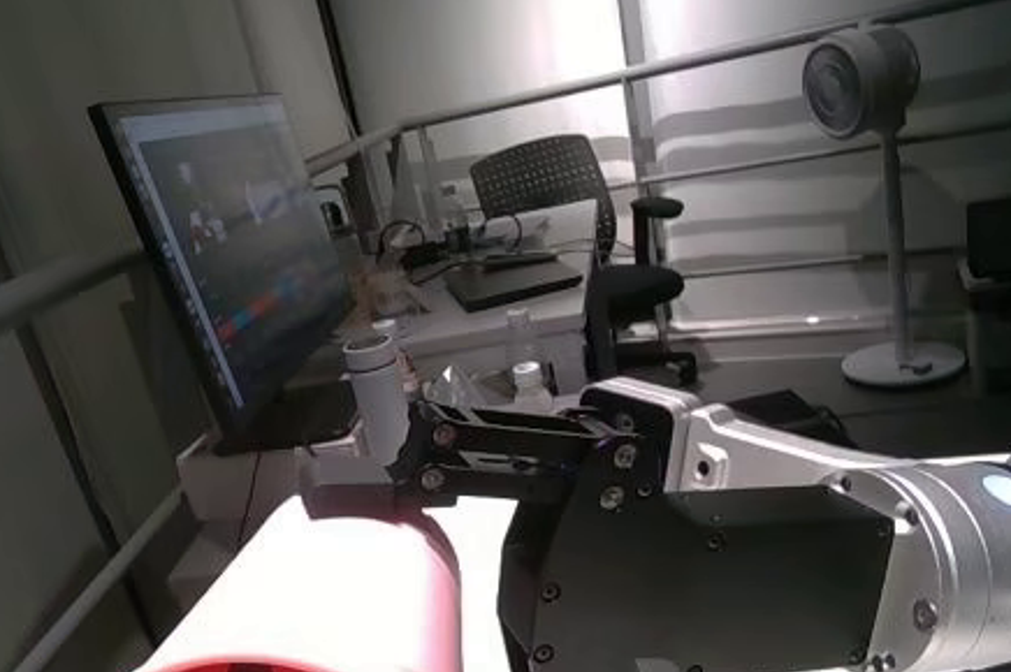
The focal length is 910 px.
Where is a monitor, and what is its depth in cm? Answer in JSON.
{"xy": [209, 172], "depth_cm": 113.1}
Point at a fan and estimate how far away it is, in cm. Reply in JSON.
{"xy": [859, 70], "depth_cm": 227.7}
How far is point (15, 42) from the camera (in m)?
1.41
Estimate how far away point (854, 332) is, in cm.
297.4
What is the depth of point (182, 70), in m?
1.96
